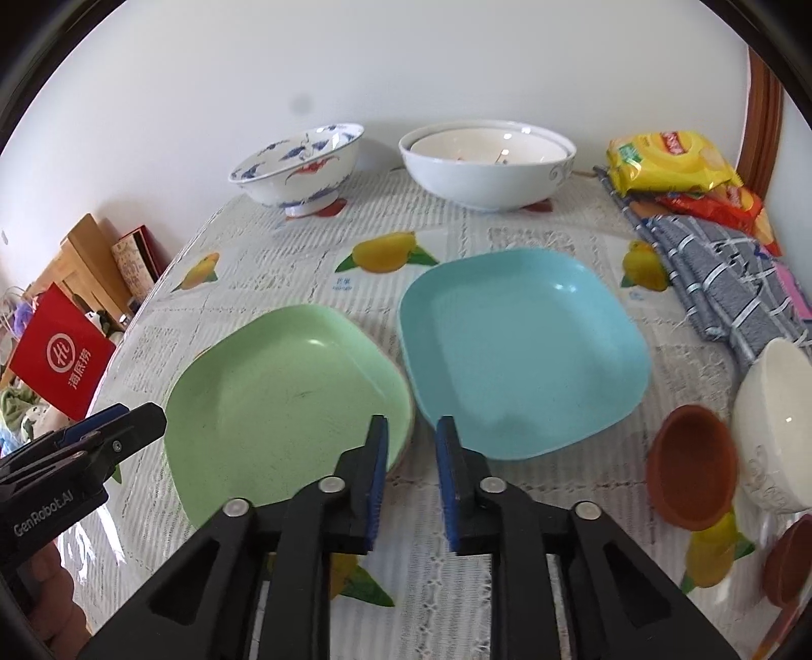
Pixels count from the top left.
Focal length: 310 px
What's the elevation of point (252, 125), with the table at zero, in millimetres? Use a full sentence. Measured up from the table, point (252, 125) is at 117 mm.
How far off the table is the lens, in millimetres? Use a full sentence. The lens's height over the table is 165 mm.
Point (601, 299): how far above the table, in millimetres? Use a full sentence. Point (601, 299) is 24 mm above the table.
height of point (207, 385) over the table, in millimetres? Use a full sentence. Measured up from the table, point (207, 385) is at 22 mm.
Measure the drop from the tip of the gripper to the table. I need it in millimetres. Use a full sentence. To bring its tips level with the table, the hand must descend 40 mm.
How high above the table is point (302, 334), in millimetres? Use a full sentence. Relative to the table, the height of point (302, 334) is 17 mm.
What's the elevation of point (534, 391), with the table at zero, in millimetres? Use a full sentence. Point (534, 391) is 0 mm above the table.
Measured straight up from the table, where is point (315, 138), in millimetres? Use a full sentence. Relative to the table, the height of point (315, 138) is 68 mm.
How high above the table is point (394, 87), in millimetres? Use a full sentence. Point (394, 87) is 120 mm above the table.
